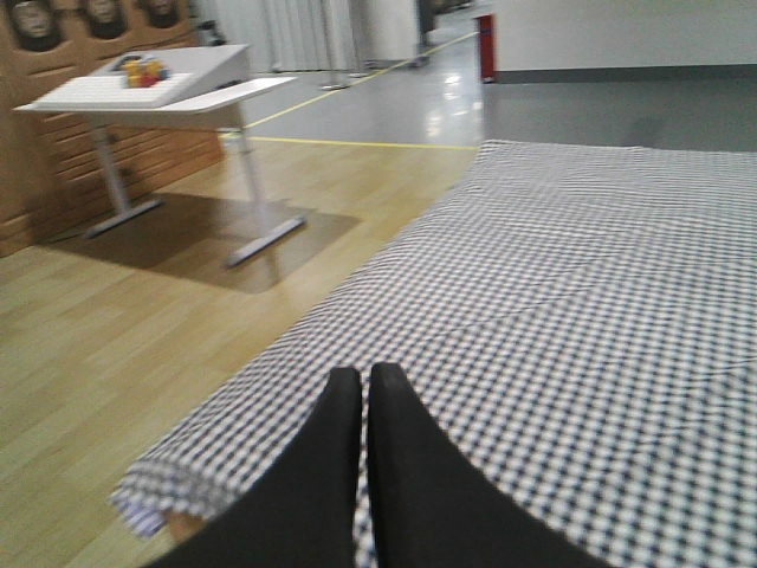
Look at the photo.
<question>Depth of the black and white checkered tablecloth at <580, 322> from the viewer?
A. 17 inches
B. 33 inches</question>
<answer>B</answer>
